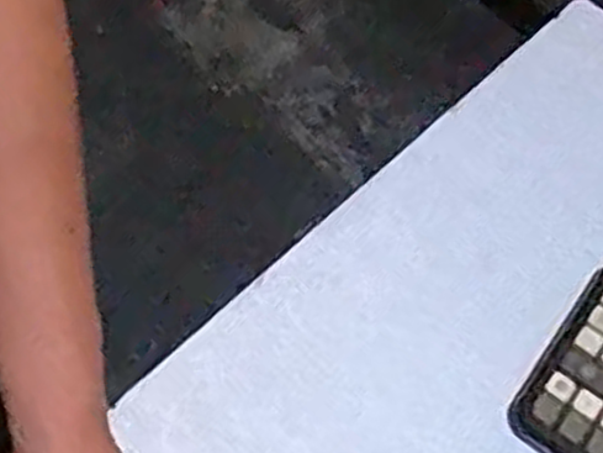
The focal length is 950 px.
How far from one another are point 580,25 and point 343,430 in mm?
397

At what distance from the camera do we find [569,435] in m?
0.62

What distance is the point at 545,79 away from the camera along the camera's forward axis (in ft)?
2.52

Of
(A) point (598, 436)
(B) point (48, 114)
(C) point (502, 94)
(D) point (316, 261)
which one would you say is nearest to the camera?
(B) point (48, 114)

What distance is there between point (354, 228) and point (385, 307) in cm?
6.4

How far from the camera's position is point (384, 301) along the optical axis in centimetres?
67.7

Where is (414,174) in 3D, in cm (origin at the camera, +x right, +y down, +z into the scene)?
(8.5, -4.0, 73.4)

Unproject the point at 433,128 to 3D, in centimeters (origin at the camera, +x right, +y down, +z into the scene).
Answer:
(10.1, -7.6, 74.4)

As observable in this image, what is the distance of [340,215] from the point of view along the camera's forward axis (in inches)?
27.80

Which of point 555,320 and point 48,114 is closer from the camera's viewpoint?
point 48,114

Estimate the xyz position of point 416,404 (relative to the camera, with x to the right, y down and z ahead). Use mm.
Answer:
(74, 115, 647)

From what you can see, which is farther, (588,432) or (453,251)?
(453,251)

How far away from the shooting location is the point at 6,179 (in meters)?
0.42

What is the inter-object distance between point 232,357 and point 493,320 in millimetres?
184

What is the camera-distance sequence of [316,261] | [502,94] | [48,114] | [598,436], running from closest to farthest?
[48,114] < [598,436] < [316,261] < [502,94]

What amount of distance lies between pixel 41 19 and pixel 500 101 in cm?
43.2

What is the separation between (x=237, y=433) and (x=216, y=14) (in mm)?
330

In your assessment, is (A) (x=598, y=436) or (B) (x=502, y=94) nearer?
(A) (x=598, y=436)

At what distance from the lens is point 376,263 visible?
2.264ft

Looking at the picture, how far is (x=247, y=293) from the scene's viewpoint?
661 mm

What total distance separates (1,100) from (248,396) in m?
0.29

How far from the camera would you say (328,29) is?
72.5 cm

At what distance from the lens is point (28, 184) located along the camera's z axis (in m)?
0.42
